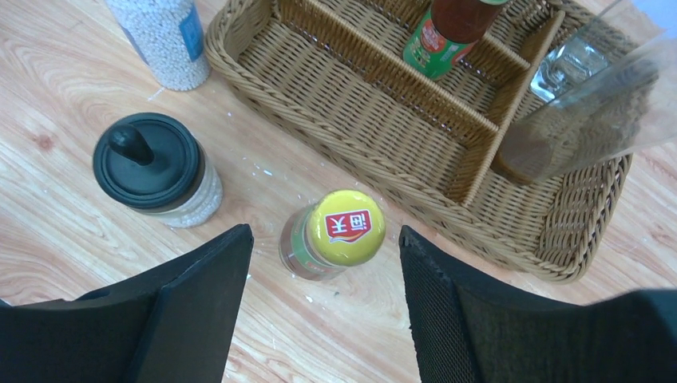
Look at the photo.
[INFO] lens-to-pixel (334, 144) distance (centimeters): 29
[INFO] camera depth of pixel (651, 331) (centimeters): 3
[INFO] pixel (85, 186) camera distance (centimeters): 30
